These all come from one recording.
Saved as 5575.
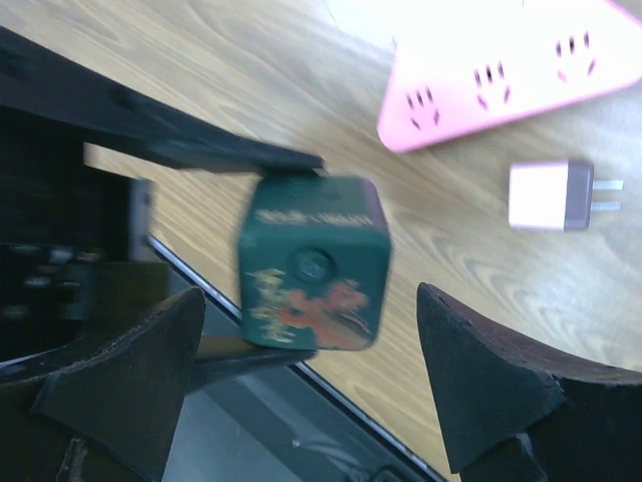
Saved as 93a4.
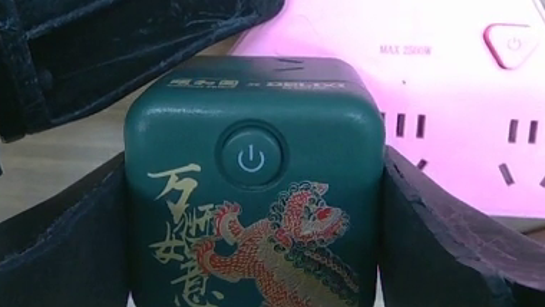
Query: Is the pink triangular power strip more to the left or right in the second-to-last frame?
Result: right
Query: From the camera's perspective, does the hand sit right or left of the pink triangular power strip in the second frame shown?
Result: left
